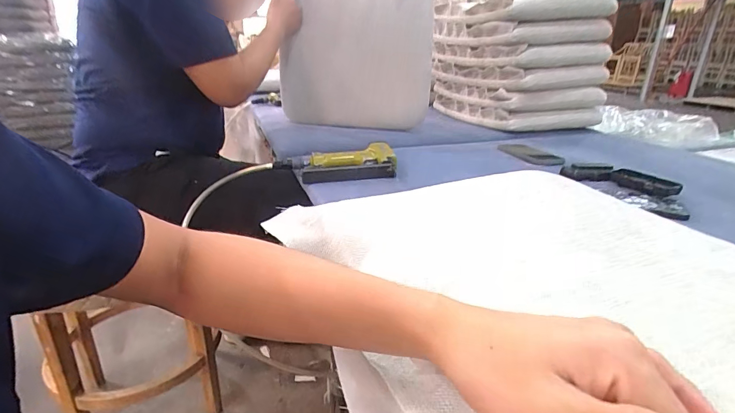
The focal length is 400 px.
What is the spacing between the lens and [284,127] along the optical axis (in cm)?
118.4

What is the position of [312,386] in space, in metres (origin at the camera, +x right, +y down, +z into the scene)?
(-0.173, 0.564, 1.252)

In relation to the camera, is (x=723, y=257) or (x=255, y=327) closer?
(x=255, y=327)

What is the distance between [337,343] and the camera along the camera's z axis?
28.8 centimetres

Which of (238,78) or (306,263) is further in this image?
(238,78)

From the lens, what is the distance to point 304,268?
11.50 inches

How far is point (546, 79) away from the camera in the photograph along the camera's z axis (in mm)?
1099

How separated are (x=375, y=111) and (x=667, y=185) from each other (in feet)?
2.60

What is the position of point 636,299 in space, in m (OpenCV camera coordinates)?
(0.216, 0.075, 0.320)

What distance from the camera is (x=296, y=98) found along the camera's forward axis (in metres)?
1.31

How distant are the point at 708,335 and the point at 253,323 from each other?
32.9cm

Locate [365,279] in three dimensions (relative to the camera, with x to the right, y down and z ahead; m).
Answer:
(-0.001, 0.050, 0.273)

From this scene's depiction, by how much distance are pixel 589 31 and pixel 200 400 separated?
1558mm

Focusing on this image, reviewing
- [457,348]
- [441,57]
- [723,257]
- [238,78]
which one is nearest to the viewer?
[457,348]

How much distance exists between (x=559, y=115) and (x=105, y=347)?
174.0 centimetres

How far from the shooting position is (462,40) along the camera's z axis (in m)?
1.21

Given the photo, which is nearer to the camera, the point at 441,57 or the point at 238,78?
the point at 238,78

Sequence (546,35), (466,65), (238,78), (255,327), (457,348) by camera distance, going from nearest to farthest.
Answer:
(457,348) < (255,327) < (238,78) < (546,35) < (466,65)

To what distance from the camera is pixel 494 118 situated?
116.5 centimetres

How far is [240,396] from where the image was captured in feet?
3.98

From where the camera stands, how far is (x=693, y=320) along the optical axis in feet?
0.97

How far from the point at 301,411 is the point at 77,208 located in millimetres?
1082

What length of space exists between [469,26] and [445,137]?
0.35 meters
